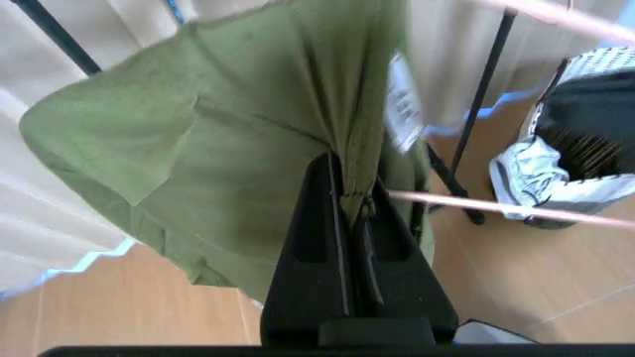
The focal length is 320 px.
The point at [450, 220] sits 1.19m from the camera.
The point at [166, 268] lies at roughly 1.29m from the camera.
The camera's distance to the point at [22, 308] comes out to 1.33m.
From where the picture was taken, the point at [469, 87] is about 1.19m away.
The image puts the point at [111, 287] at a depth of 1.30m.
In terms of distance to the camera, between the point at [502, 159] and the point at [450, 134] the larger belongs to the point at [450, 134].
